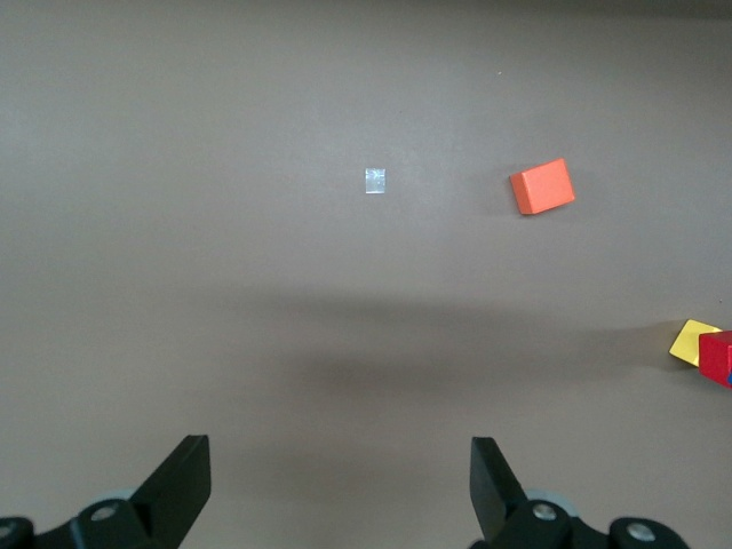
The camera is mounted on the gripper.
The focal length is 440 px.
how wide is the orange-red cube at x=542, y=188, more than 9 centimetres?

nope

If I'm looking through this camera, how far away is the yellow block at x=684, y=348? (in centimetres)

approx. 53.9 centimetres

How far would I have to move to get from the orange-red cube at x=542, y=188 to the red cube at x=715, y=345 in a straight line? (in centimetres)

approx. 25.4 centimetres

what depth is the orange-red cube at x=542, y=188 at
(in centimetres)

approx. 48.9 centimetres

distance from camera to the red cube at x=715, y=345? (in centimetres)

approx. 47.9 centimetres

